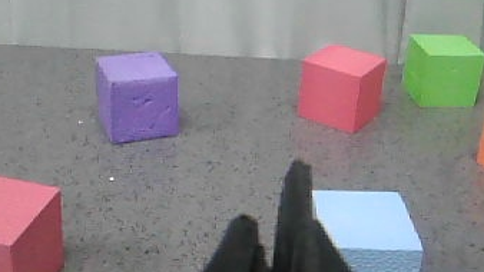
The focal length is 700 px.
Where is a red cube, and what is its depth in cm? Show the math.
Position in the image: (341, 90)
Edge pixels: (301, 82), (382, 94)
Span in the image = √((382 - 301)² + (94 - 82)²) = 82 px
Real span ≈ 8.1 cm
Distance = focal length × real span / span in the image = 700 × 8.1 / 82 = 69.1 cm
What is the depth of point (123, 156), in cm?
59.3
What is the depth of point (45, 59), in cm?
76.7
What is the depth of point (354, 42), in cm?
82.1
